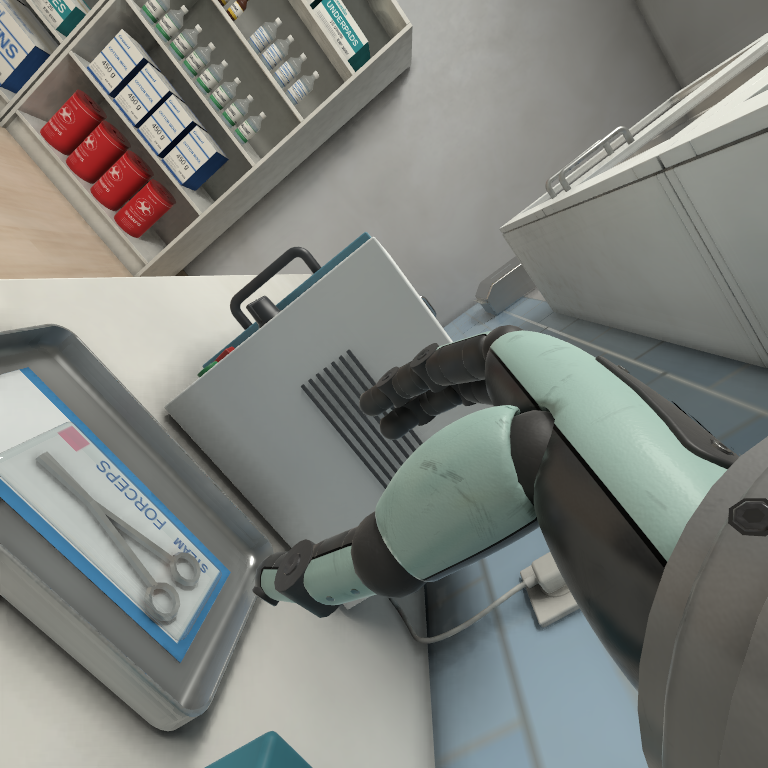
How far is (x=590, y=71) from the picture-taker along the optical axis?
2127mm

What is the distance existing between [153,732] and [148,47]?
2912 mm

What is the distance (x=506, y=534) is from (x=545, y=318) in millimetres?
1403

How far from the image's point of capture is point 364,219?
2.36 metres

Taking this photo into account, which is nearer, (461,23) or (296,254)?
(296,254)

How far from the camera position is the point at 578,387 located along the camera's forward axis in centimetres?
7.7

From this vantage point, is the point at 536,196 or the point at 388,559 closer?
the point at 388,559

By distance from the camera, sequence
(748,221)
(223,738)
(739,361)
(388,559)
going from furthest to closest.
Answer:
(739,361) → (748,221) → (223,738) → (388,559)

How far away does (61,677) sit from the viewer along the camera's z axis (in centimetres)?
21.1

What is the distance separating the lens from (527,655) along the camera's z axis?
445 millimetres

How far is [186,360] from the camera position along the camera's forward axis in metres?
0.48

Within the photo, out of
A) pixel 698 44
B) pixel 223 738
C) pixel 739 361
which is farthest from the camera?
pixel 698 44

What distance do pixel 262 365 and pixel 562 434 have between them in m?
0.33

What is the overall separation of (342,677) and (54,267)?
2.00 metres

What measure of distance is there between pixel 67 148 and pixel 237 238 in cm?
85.0

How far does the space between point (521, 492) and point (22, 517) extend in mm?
283

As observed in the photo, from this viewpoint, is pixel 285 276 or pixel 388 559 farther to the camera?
pixel 285 276

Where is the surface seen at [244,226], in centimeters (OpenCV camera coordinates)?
(-79.1, -89.3, 239.6)

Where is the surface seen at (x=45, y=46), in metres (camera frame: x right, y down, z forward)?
(-1.603, -1.598, 2.000)

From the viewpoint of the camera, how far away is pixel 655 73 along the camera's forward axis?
6.943ft

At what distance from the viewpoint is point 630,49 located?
2095 millimetres

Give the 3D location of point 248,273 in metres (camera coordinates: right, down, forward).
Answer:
(-0.789, -0.644, 2.462)

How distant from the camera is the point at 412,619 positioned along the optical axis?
21.65 inches
